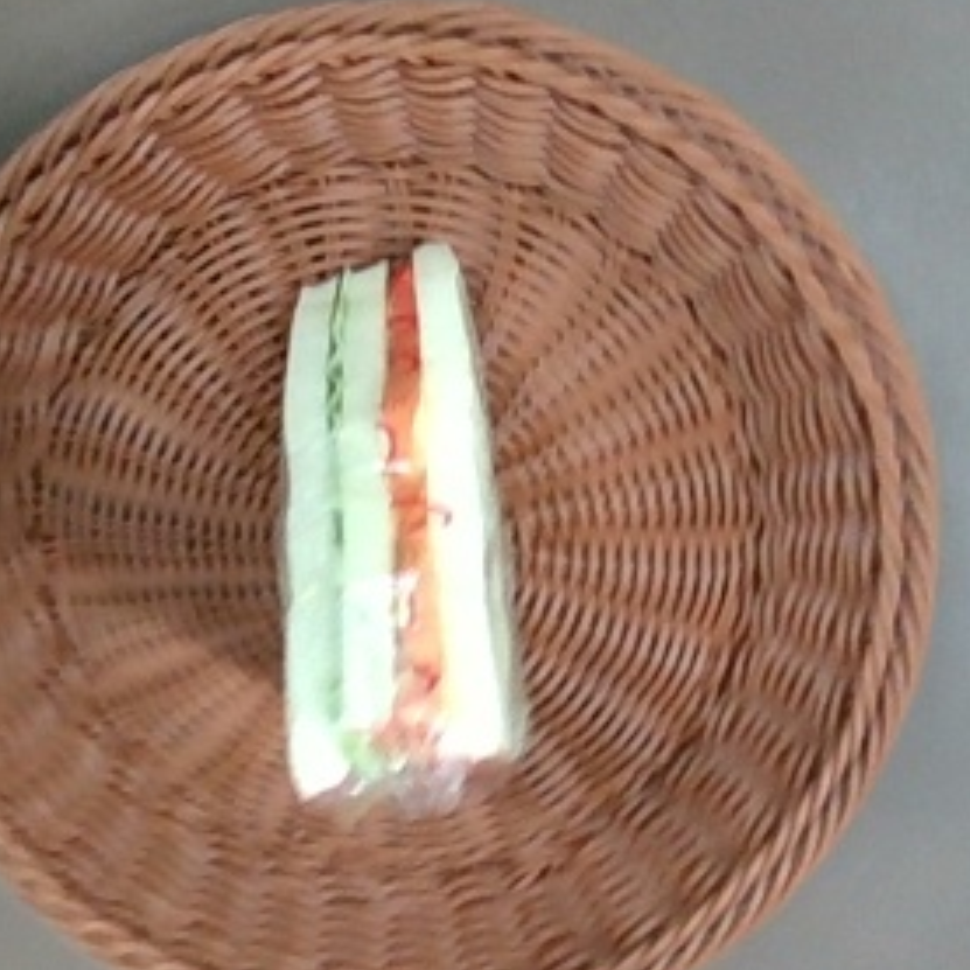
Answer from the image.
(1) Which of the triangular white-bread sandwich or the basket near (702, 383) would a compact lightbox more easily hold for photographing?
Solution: The triangular white-bread sandwich
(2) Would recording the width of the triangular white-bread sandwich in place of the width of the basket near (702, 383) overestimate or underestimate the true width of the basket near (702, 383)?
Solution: Underestimate
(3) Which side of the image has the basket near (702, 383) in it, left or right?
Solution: Right
